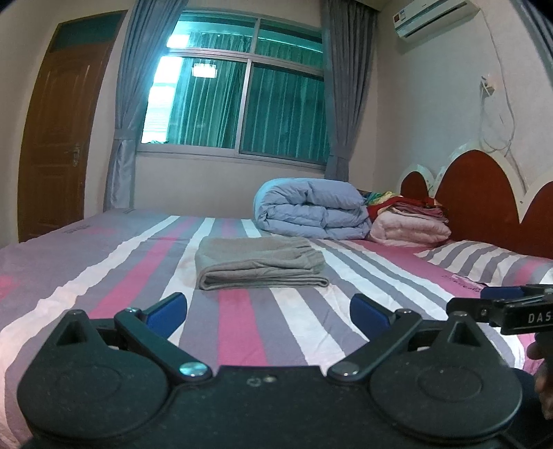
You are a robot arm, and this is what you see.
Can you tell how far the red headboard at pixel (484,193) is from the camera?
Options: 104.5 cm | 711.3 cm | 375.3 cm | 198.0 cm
104.5 cm
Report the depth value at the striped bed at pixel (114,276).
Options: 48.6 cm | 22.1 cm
48.6 cm
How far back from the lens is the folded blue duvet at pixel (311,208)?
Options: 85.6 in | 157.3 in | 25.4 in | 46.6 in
46.6 in
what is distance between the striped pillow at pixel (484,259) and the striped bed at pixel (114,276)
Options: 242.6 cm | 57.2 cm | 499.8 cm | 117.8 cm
117.8 cm
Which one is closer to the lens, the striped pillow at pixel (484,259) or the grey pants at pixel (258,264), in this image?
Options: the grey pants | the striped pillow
the grey pants
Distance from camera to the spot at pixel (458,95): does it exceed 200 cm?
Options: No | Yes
No
